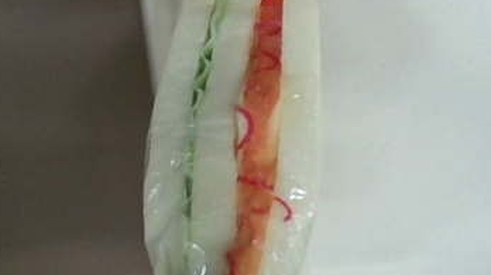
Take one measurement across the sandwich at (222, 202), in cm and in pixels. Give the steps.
True size ≈ 4.5 cm
Endpoints: (144, 202), (316, 202)
Size in the image = 316 - 144 = 172 px
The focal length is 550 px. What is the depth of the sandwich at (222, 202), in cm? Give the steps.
Distance = focal length × true size / size in the image = 550 × 4.5 / 172 = 14.4 cm
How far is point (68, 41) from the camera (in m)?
0.244
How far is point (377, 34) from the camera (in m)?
0.253
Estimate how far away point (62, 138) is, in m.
0.260
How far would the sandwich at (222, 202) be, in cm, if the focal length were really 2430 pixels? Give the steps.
Distance = focal length × true size / size in the image = 2430 × 4.5 / 172 = 63.6 cm
